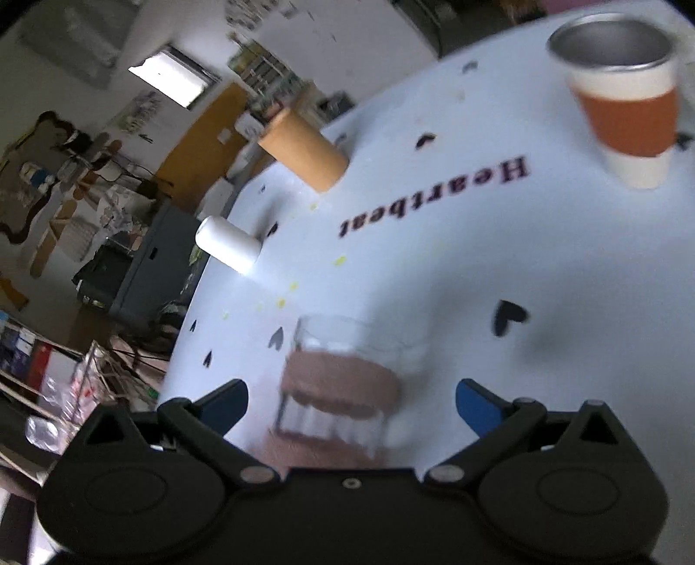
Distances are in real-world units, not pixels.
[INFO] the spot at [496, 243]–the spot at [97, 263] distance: 1.82 m
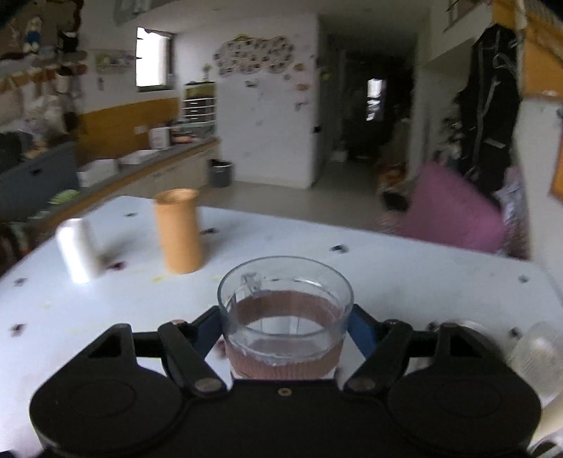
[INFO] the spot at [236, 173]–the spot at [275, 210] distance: 0.95 m
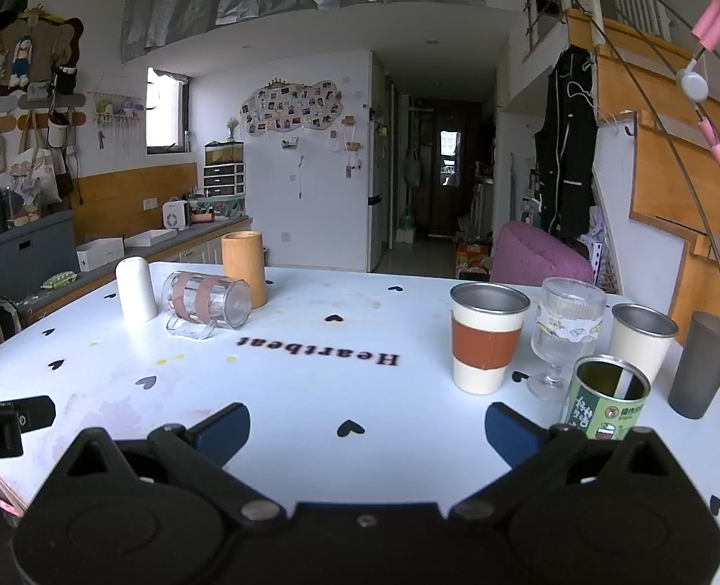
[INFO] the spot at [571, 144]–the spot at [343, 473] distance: 1.10 m
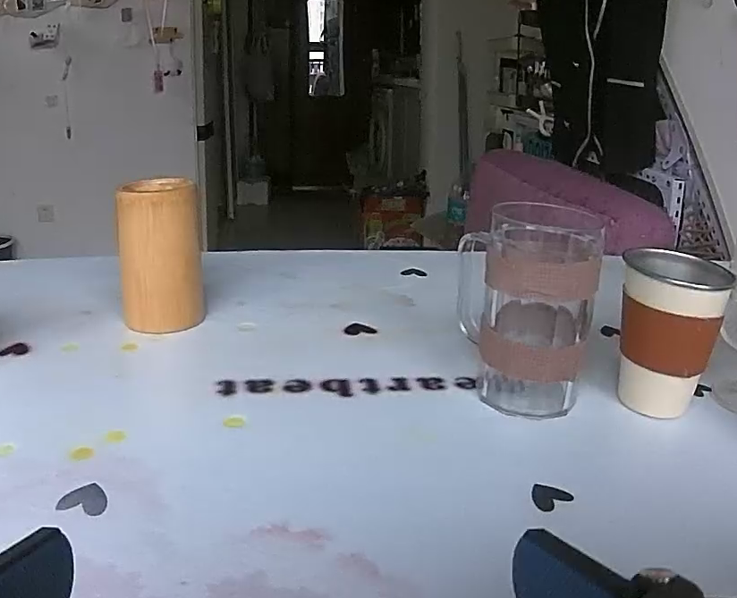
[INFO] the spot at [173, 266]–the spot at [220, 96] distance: 3.11 m
